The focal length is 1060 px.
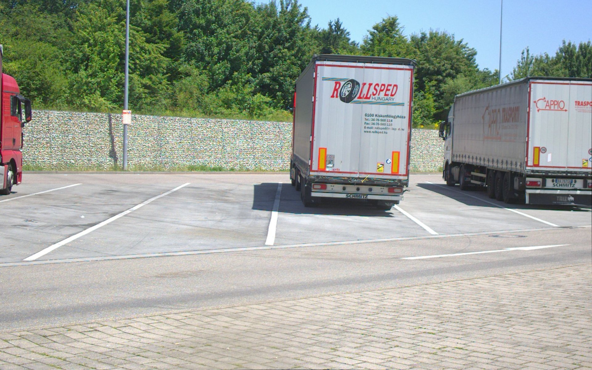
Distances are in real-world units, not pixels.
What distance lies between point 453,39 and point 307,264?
59.4 metres

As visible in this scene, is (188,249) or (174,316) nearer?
(174,316)

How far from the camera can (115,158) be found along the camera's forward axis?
47.9 m

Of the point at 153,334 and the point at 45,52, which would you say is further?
the point at 45,52

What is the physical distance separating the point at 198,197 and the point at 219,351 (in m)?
23.6

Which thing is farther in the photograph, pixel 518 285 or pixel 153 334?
pixel 518 285

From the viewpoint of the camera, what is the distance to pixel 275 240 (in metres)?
19.7

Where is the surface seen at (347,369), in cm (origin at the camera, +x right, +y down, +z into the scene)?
(37, 127, 719)

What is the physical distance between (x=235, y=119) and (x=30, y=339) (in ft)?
150

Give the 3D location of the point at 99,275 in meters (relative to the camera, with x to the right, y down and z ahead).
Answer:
(-2.51, 1.21, 13.63)

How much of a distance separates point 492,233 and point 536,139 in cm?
900

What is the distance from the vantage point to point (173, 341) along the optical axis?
8.15 m

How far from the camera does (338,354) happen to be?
769cm

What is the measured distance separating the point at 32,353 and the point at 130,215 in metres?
16.5

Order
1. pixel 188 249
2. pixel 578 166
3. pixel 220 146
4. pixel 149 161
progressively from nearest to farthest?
pixel 188 249, pixel 578 166, pixel 149 161, pixel 220 146

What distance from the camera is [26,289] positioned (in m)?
12.0

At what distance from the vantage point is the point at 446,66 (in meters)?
70.3

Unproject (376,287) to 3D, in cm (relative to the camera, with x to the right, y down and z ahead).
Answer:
(98, 125, 1253)

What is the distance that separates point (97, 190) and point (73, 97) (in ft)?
56.4

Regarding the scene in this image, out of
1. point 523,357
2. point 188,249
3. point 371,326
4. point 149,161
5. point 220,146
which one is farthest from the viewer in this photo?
point 220,146

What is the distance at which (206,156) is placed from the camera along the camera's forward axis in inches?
2044

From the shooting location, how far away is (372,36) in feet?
234

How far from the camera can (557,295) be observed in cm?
1114
